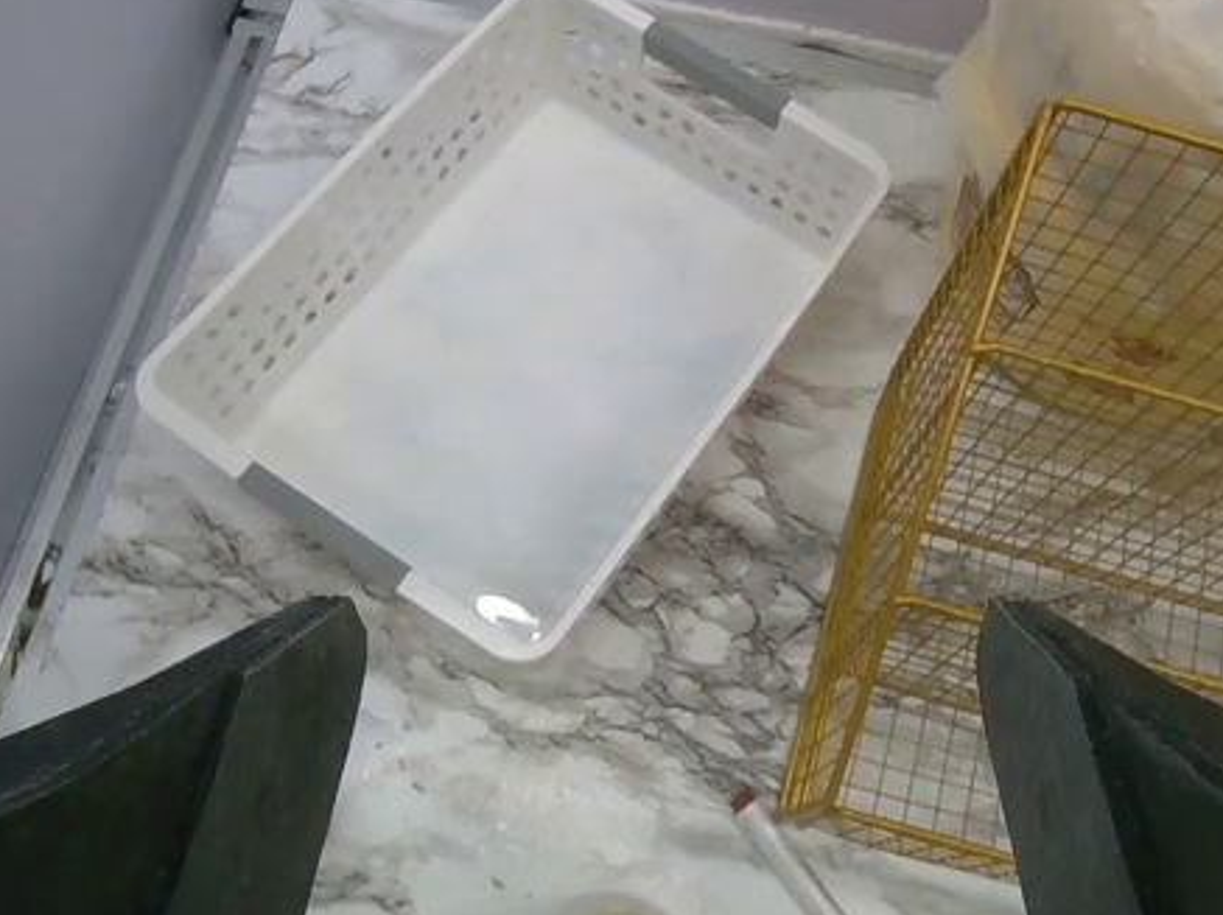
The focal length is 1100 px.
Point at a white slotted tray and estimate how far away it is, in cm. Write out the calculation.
Position in the image: (468, 367)
Edge pixels: (343, 163), (712, 431)
Size in the image = √((712 - 343)² + (431 - 163)²) = 456 px
Physical size ≈ 21.3 cm
Distance from the camera = focal length × physical size / size in the image = 1100 × 21.3 / 456 = 51.4 cm
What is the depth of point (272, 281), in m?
0.490
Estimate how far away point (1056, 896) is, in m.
0.116
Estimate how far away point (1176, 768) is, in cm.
8.7
